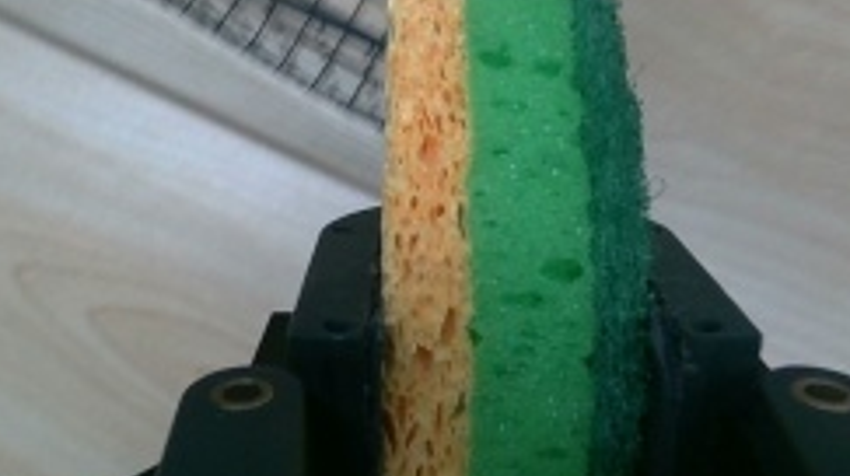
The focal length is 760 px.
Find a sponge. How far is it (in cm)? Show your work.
Location: (512, 194)
Opposite edges: (387, 304), (646, 309)
Apparent span = sqrt((646 - 387)^2 + (309 - 304)^2) = 259 px
Real span: about 2.6 cm
Distance from the camera = focal length * real span / apparent span = 760 * 2.6 / 259 = 7.6 cm
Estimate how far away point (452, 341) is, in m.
0.07
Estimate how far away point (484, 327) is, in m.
0.07
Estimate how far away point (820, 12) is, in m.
0.25
